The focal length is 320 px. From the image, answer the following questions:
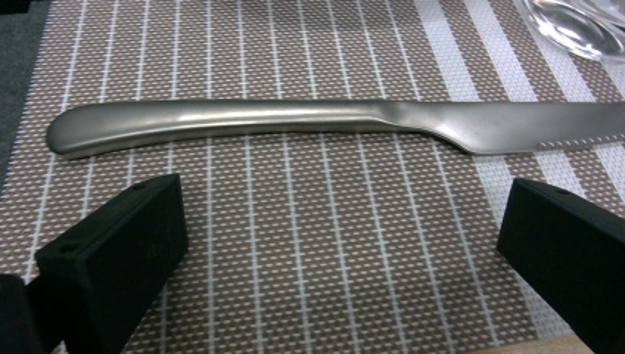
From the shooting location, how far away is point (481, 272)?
0.312 ft

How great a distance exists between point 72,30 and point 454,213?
161mm

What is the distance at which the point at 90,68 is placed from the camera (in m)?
0.121

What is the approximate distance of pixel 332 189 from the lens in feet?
0.341

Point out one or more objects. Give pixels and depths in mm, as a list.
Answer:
- woven placemat [295, 221]: 99 mm
- knife [295, 120]: 108 mm

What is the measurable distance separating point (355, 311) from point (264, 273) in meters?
0.028

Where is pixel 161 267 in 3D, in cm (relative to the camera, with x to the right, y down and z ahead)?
(-3.5, 2.1, 7.3)

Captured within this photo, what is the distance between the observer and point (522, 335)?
8.8 cm

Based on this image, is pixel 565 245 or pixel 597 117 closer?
pixel 565 245

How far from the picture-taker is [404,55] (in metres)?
0.128

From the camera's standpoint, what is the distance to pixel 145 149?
0.108 metres

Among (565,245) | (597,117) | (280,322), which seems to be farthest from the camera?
(597,117)

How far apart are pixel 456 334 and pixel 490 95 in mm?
86

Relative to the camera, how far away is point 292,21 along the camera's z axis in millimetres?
133

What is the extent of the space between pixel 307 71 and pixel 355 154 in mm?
39

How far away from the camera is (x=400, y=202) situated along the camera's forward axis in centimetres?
10.3

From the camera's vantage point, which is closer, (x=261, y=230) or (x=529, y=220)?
(x=529, y=220)

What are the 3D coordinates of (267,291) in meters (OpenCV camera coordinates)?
(-0.013, 0.033, 0.091)
